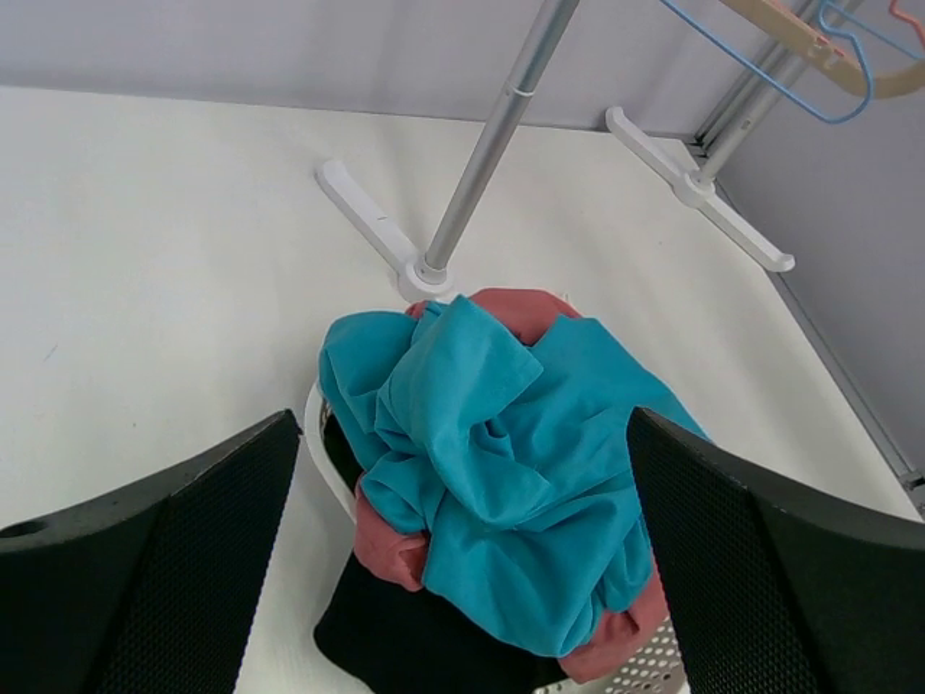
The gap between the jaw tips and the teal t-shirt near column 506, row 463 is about 0.201 meters.
